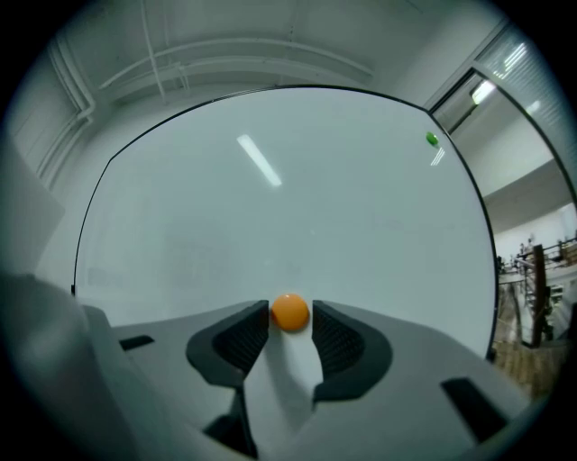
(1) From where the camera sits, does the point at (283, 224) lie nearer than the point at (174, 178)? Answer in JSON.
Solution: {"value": true}
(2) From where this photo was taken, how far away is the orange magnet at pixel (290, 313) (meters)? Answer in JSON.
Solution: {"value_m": 0.108}
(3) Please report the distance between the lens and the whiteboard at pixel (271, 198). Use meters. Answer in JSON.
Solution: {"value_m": 0.137}
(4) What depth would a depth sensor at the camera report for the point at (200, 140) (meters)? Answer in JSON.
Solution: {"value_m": 0.184}
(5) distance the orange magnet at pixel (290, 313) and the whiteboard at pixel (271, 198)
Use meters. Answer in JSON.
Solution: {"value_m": 0.112}
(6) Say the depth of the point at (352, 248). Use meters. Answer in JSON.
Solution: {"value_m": 0.117}
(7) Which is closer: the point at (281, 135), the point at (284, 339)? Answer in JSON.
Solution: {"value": "point at (284, 339)"}
